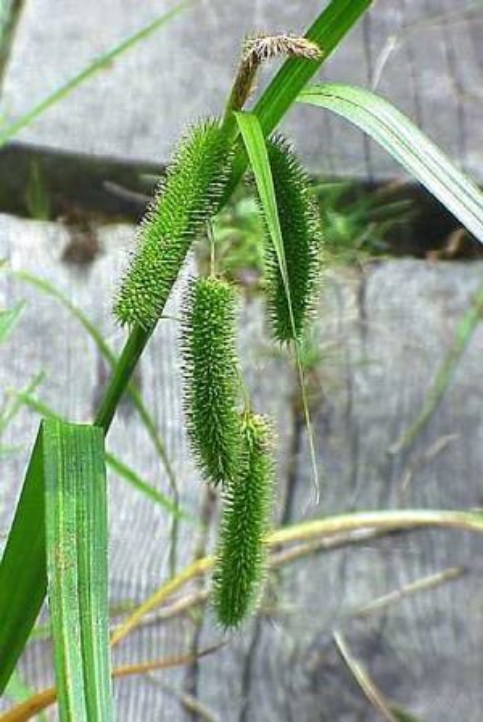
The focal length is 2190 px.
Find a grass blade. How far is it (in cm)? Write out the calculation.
Location: (277, 242)
Edge pixels: (248, 113), (316, 502)
Size in pixels = √((316 - 248)² + (502 - 113)²) = 395 px
Actual size ≈ 7.9 cm
Depth = focal length × actual size / size in pixels = 2190 × 7.9 / 395 = 43.8 cm
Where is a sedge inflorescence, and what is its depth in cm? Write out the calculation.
Location: (216, 320)
Edge pixels: (231, 624), (250, 41)
Size in pixels = √((250 - 231)² + (624 - 41)²) = 583 px
Actual size ≈ 12.7 cm
Depth = focal length × actual size / size in pixels = 2190 × 12.7 / 583 = 47.7 cm
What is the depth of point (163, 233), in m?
0.459
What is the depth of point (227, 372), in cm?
47.6
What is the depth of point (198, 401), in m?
0.482
